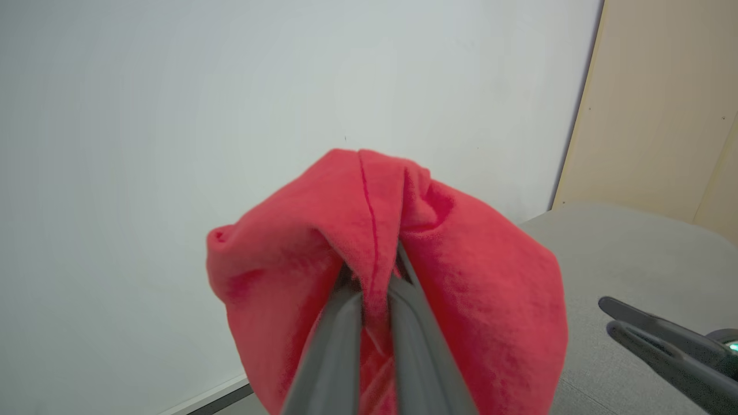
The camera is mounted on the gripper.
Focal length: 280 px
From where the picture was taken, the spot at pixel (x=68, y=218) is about 38.1 cm away.
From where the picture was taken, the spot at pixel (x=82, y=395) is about 45.3 cm away.
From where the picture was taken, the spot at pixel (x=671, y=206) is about 112.2 cm away.
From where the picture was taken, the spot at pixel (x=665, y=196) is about 113.5 cm away.
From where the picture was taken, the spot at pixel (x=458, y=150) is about 84.7 cm away.
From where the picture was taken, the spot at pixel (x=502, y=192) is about 106.7 cm away.
